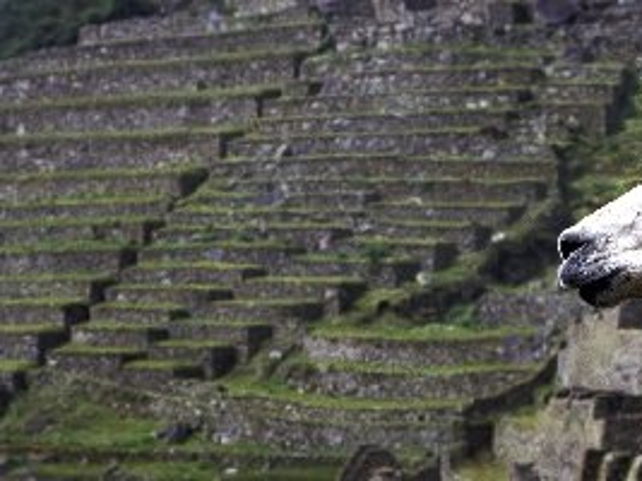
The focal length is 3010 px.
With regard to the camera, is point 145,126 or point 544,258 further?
point 145,126

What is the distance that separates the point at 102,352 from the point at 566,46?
11.7 m

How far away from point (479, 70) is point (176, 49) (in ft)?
25.9

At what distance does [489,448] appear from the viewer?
34.2m

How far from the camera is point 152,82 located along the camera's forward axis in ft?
175

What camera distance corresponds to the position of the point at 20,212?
4861cm

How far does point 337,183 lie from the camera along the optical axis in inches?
1792

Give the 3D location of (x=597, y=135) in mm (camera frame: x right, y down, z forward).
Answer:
(4176, -1580, 45362)

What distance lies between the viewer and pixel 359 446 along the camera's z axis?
117ft

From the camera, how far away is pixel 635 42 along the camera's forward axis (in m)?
49.4

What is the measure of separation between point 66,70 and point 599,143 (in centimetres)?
1376

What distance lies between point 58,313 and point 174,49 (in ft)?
38.5

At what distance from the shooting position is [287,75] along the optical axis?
2044 inches

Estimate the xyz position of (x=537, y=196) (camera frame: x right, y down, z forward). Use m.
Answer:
(3.08, -0.63, 42.80)

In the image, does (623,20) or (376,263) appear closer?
(376,263)

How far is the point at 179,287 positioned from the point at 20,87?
12.5m

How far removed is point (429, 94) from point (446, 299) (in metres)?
8.50

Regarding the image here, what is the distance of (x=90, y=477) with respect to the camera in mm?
36415

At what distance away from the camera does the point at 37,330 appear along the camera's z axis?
43145 millimetres

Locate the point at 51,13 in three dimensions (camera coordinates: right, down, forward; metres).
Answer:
(-5.48, -4.62, 61.42)

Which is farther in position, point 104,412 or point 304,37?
point 304,37
